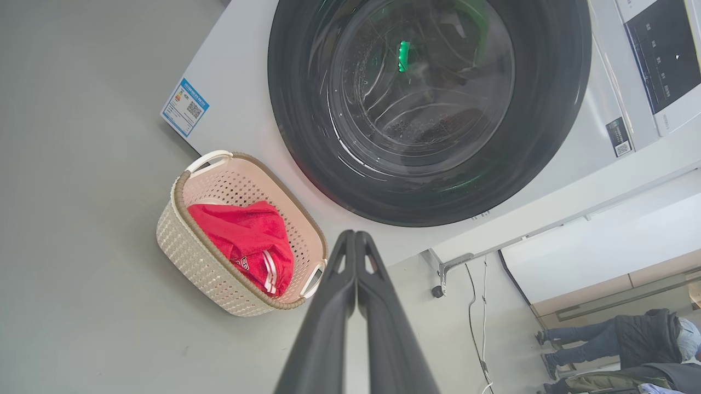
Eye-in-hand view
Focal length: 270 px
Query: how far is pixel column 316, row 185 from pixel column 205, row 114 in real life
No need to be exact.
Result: ~25 cm
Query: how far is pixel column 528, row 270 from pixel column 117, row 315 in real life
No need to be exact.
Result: ~358 cm
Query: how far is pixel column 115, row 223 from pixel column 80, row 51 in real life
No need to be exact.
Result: ~33 cm
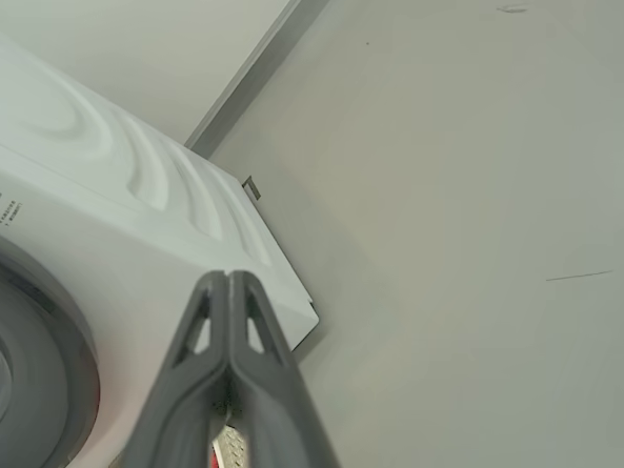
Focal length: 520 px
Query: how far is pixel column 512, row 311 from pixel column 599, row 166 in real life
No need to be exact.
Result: ~17 cm
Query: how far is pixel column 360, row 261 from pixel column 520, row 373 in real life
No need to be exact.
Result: ~29 cm
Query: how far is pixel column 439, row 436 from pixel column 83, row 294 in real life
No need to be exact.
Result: ~40 cm
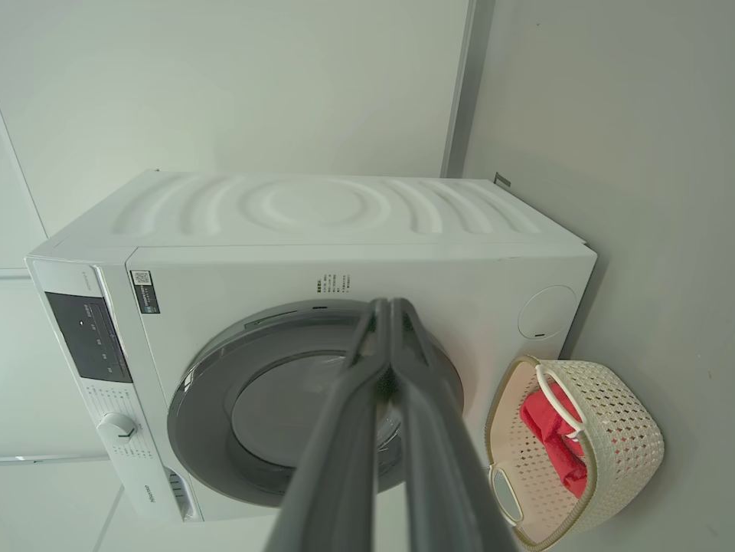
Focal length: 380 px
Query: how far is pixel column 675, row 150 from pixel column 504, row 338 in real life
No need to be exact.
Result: ~28 cm
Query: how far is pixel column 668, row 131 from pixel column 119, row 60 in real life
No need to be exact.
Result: ~102 cm
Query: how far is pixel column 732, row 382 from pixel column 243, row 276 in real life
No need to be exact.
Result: ~49 cm
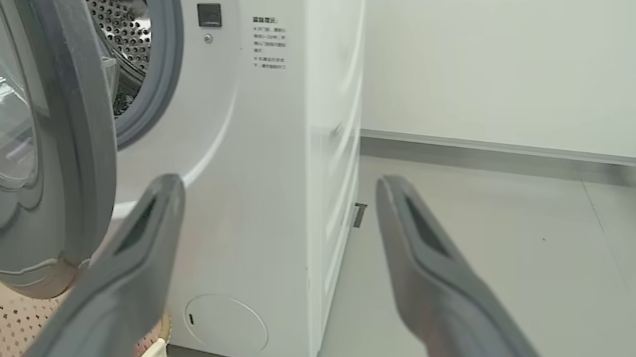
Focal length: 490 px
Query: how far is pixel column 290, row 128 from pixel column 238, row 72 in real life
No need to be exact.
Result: ~7 cm
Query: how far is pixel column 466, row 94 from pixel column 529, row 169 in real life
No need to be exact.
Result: ~25 cm
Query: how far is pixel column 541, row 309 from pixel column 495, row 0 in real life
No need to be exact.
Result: ~56 cm
